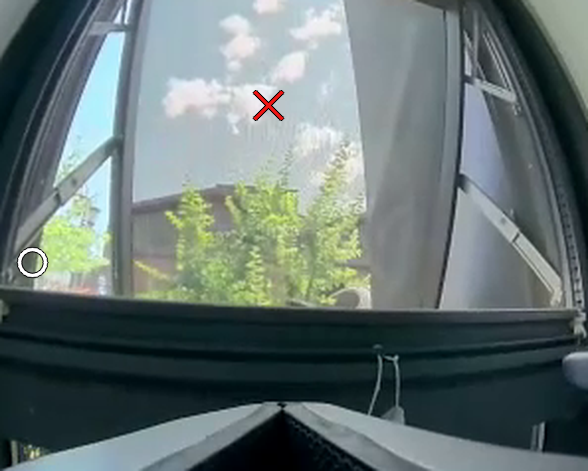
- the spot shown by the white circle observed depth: 0.29 meters
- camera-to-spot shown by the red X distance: 0.55 meters
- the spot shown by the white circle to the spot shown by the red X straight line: 0.46 meters
